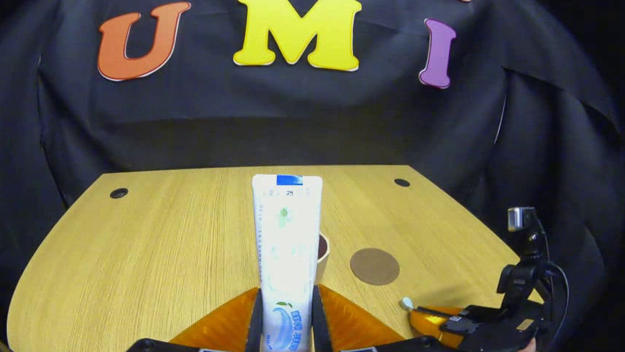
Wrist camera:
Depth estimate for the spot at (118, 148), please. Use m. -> Its depth is about 0.517 meters.
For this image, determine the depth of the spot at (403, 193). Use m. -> Its depth is about 0.619 meters.
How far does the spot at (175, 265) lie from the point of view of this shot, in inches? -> Somewhere near 11.6 inches.
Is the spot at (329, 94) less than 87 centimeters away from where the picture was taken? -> Yes.
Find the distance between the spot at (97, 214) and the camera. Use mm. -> Its depth is about 348 millimeters.
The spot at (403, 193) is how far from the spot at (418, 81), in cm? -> I'd say 40.9 centimeters.
